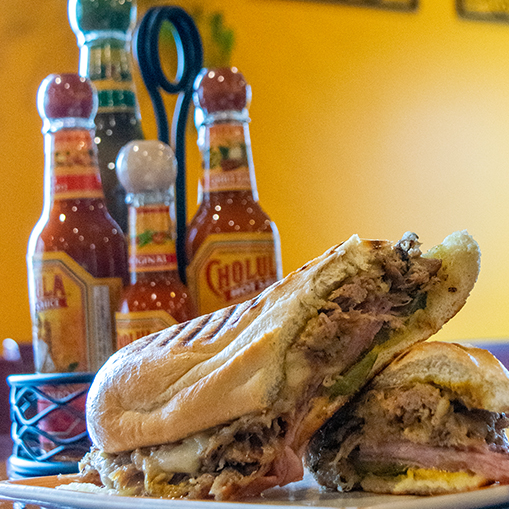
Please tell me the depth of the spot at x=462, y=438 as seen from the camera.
~507 millimeters.
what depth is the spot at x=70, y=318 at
~654 millimeters.
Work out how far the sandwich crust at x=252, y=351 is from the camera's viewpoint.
~513 millimeters.
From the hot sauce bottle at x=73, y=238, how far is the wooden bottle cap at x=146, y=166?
~59 millimeters.
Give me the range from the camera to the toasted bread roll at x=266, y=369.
~517 millimeters.
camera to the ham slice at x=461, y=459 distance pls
~507 millimeters.
